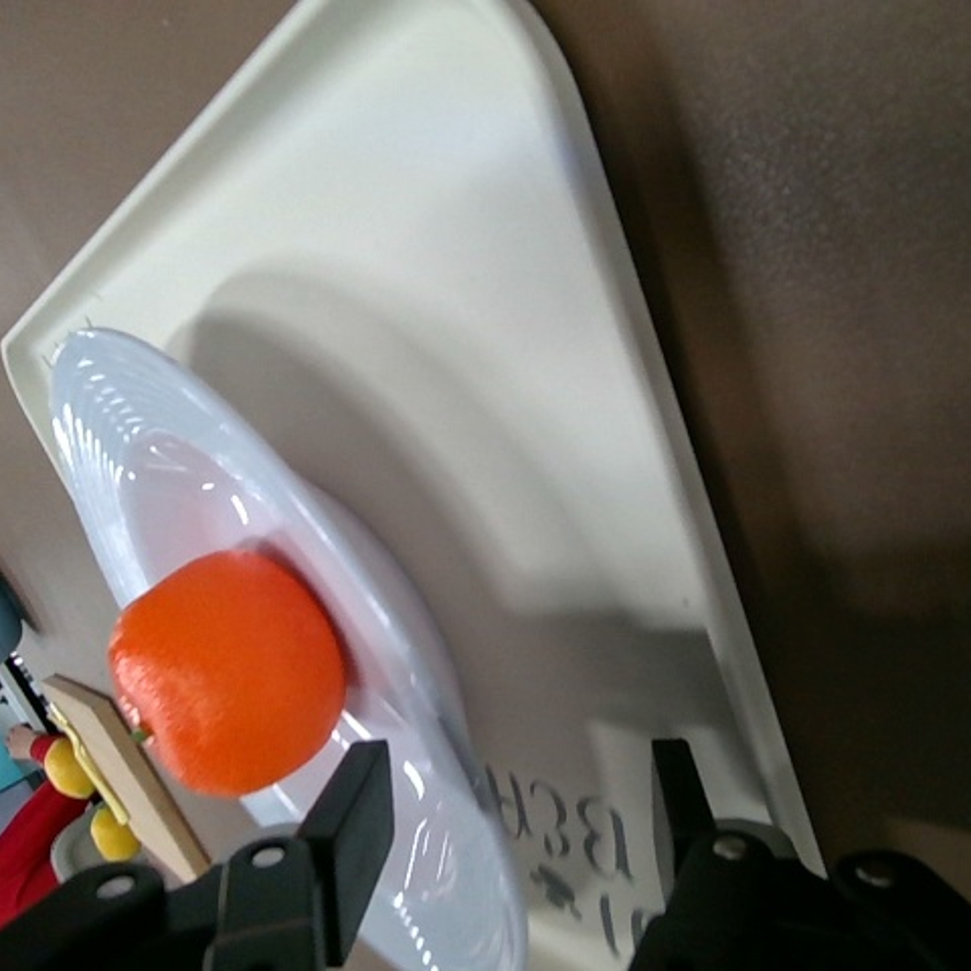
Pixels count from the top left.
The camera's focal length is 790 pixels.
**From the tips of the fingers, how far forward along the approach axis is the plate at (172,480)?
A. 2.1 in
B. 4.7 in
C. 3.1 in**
C

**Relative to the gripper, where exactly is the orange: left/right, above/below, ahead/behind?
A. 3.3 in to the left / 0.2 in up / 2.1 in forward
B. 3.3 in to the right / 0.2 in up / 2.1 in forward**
A

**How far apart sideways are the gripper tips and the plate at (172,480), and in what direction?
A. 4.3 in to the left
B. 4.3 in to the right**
A

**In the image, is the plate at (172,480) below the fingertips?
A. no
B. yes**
A

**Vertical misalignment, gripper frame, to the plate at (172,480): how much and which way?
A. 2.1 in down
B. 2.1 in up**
B

